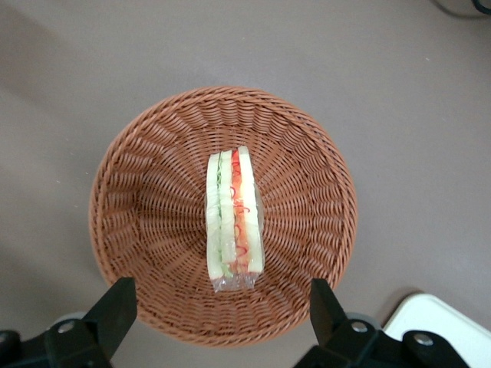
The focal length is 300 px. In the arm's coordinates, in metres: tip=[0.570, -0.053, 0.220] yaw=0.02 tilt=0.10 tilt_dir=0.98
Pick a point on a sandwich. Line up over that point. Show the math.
Sandwich: at (234, 222)
Spot straight below the gripper: (226, 236)
Error right in the image ≈ 0.007 m
Error up in the image ≈ 0.011 m
Image right, in the arm's axes = (cos(yaw), sin(yaw)) = (cos(0.02), sin(0.02)) = (1.000, 0.020)
Image up, in the arm's axes = (-sin(yaw), cos(yaw)) = (-0.020, 1.000)
Move = error right × image right + error up × image up = 0.007 × (1.000, 0.020) + 0.011 × (-0.020, 1.000) = (0.007, 0.011) m
New position = tip + move = (0.570, -0.053) + (0.007, 0.011) = (0.577, -0.042) m
Distance to move = √(0.007² + 0.011²) = 0.013 m
Already lined up (within 0.02 m)? 0.013 < 0.02, so yes
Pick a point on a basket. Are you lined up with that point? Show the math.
Basket: at (115, 208)
Spot straight below the gripper: (226, 236)
Error right in the image ≈ -0.126 m
Error up in the image ≈ 0.017 m
Image right, in the arm's axes = (cos(yaw), sin(yaw)) = (cos(0.02), sin(0.02)) = (1.000, 0.020)
Image up, in the arm's axes = (-sin(yaw), cos(yaw)) = (-0.020, 1.000)
Move = error right × image right + error up × image up = -0.126 × (1.000, 0.020) + 0.017 × (-0.020, 1.000) = (-0.126, 0.014) m
New position = tip + move = (0.570, -0.053) + (-0.126, 0.014) = (0.444, -0.039) m
Distance to move = √((-0.126)² + 0.014²) = 0.127 m
Lined up (within 0.02 m)? 0.127 ≥ 0.02, so no
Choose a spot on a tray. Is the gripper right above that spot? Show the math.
Tray: at (446, 323)
Spot straight below the gripper: (226, 236)
Error right in the image ≈ 0.302 m
Error up in the image ≈ -0.159 m
Image right, in the arm's axes = (cos(yaw), sin(yaw)) = (cos(0.02), sin(0.02)) = (1.000, 0.020)
Image up, in the arm's axes = (-sin(yaw), cos(yaw)) = (-0.020, 1.000)
Move = error right × image right + error up × image up = 0.302 × (1.000, 0.020) + (-0.159) × (-0.020, 1.000) = (0.305, -0.153) m
New position = tip + move = (0.570, -0.053) + (0.305, -0.153) = (0.875, -0.206) m
Distance to move = √(0.305² + (-0.153)²) = 0.341 m
Lined up (within 0.02 m)? 0.341 ≥ 0.02, so no
